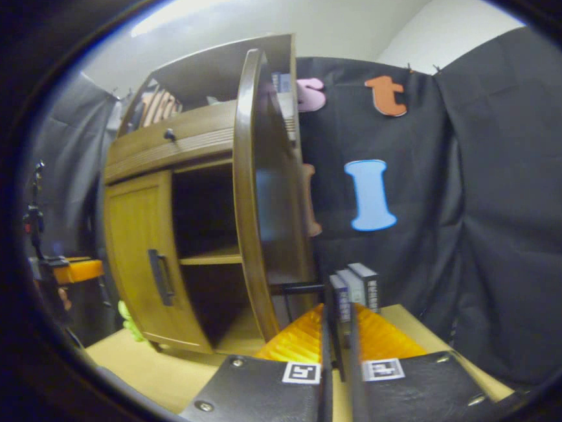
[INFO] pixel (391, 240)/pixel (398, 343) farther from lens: Pixel (391, 240).
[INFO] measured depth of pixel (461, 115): 58.0 centimeters.
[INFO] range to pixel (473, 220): 57.2 centimeters.
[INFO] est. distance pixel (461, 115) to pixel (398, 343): 106.3 centimeters.
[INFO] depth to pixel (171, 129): 39.7 centimeters.
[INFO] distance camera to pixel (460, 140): 61.9 centimeters.
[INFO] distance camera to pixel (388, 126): 72.6 centimeters.
